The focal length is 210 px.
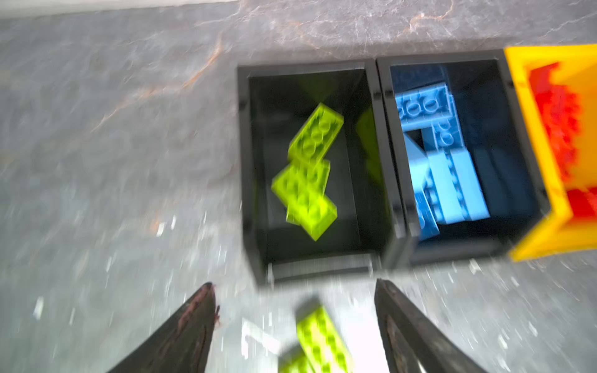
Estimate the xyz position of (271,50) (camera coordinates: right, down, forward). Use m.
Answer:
(-0.033, -0.150, 0.266)

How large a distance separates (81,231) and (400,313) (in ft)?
0.99

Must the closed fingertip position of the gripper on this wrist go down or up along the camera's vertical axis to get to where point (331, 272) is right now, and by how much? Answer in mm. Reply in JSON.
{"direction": "down", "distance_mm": 28}

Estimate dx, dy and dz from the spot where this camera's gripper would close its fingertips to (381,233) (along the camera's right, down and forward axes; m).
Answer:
(0.070, -0.007, 0.079)

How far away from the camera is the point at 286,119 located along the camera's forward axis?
24.5cm

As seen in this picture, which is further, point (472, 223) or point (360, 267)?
point (472, 223)

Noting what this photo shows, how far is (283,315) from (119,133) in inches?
10.33

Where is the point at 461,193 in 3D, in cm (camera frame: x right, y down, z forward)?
(16.4, 1.5, 20.9)

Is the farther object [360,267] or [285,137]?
[285,137]

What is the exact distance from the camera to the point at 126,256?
0.712 ft

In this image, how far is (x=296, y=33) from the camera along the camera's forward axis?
27.2 cm

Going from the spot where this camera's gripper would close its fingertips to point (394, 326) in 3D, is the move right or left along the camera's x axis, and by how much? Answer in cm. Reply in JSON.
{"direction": "right", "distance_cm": 3.3}

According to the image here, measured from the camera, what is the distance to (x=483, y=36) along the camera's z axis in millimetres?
285

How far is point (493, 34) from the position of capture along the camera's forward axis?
286 millimetres

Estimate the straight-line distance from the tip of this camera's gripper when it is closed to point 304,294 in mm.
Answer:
138

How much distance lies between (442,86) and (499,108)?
51 mm

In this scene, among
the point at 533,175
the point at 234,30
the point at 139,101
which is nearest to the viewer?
the point at 533,175

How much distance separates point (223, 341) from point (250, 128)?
0.20 m

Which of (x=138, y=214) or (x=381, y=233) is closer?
(x=381, y=233)

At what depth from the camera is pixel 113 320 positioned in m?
0.21

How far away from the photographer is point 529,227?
17.4 cm

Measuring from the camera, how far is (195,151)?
239mm

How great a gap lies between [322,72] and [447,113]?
0.14 meters

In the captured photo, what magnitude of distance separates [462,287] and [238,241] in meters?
0.24

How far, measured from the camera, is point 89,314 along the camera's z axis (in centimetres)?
20.6

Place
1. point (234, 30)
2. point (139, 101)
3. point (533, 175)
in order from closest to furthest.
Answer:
point (533, 175) < point (139, 101) < point (234, 30)

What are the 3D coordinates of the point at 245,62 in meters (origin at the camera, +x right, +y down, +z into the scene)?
(-0.065, -0.133, 0.261)
